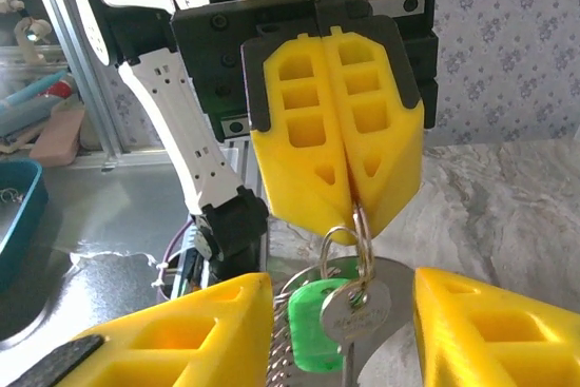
The estimated width of the metal tag at (x=354, y=312) is 0.7 in.
The distance from the camera to the metal tag at (x=354, y=312) is 4.1 in.
From the metal tag at (x=354, y=312) to the green key at (x=314, y=350) it is 0.7 in.
